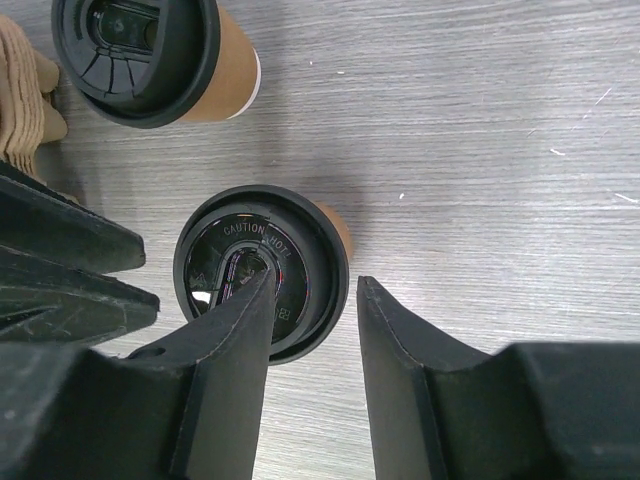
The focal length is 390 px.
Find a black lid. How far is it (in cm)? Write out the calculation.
Location: (141, 57)
Edge pixels: (63, 64), (215, 64)
Size in pixels = 215 - 63 = 152 px
Real size ≈ 7.5 cm
Distance = focal length × real size / size in pixels = 390 × 7.5 / 152 = 19.2 cm
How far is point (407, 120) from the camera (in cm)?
25.3
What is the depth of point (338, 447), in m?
0.303
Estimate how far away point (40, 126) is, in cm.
27.4
